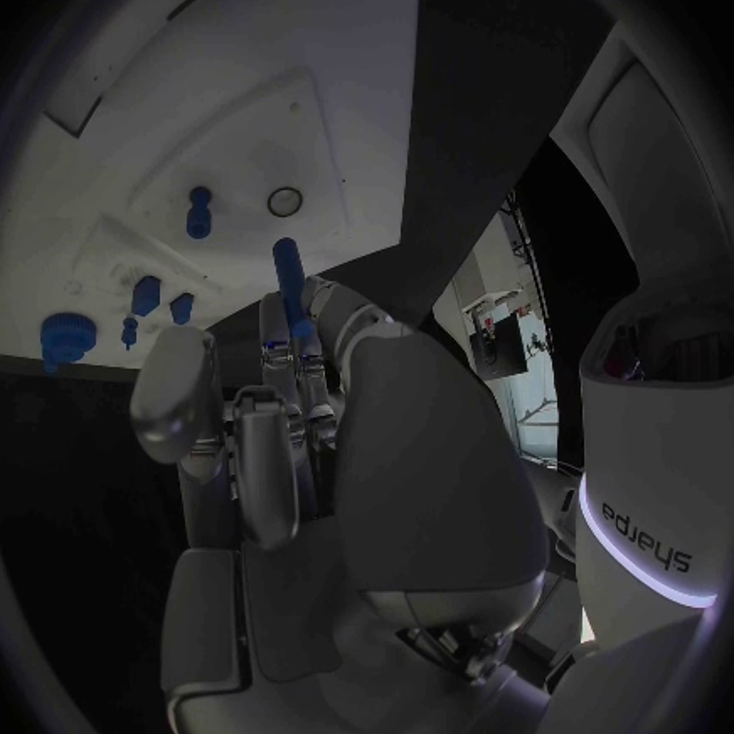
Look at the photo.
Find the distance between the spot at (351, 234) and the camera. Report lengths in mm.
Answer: Its depth is about 179mm.
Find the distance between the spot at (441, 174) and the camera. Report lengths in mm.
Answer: Its depth is about 141mm.
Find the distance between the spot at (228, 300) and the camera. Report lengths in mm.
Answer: Its depth is about 193mm.
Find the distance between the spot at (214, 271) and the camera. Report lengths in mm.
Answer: Its depth is about 146mm.
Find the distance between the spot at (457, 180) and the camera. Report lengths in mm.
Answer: Its depth is about 150mm.
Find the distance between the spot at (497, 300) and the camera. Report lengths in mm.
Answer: Its depth is about 1480mm.
